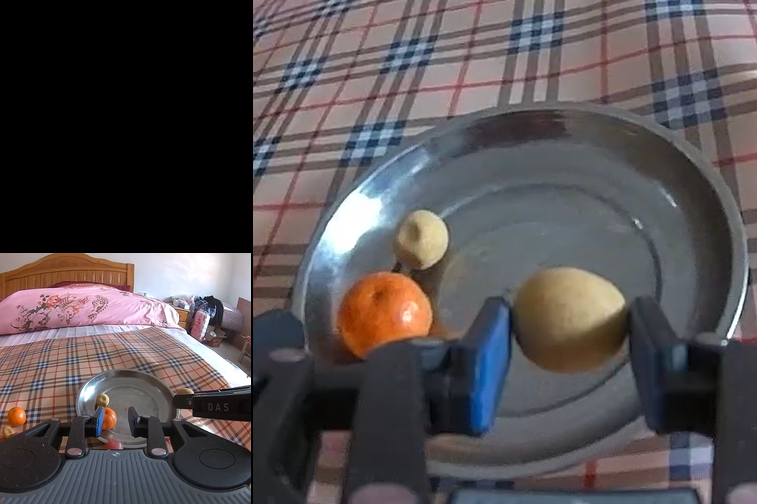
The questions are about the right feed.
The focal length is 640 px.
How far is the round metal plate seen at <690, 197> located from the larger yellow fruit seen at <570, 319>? 184 millimetres
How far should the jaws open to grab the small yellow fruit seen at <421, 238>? 29 millimetres
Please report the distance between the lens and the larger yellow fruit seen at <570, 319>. 133 millimetres
